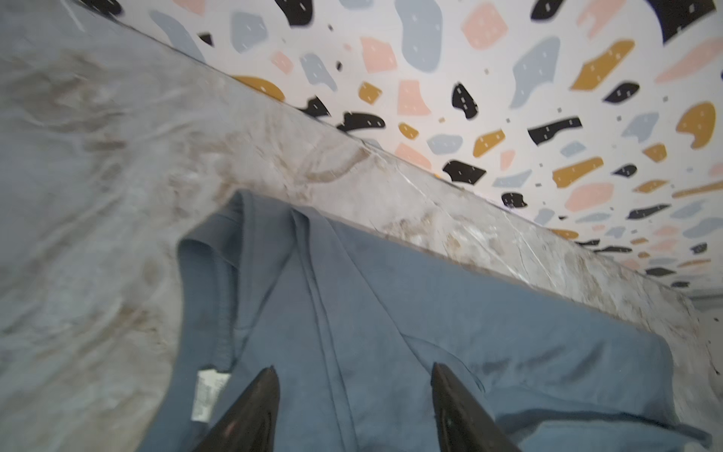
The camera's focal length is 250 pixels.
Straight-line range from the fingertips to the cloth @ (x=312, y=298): 117 mm.
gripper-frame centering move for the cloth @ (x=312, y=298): Left by 34 mm; down by 47 mm.
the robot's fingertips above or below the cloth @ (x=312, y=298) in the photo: Below.
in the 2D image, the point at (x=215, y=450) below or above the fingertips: Below.
